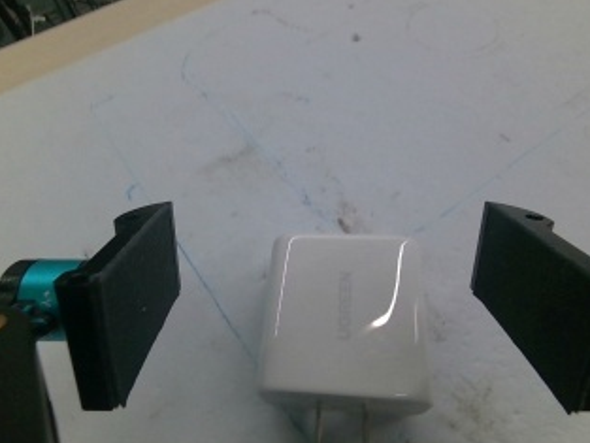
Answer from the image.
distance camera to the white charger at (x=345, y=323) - 0.113m.
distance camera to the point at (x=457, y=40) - 0.225m.
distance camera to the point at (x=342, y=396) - 0.104m.
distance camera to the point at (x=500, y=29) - 0.227m.
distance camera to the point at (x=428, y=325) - 0.140m.
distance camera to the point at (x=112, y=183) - 0.186m.
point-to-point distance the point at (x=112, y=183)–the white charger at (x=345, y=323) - 0.130m.
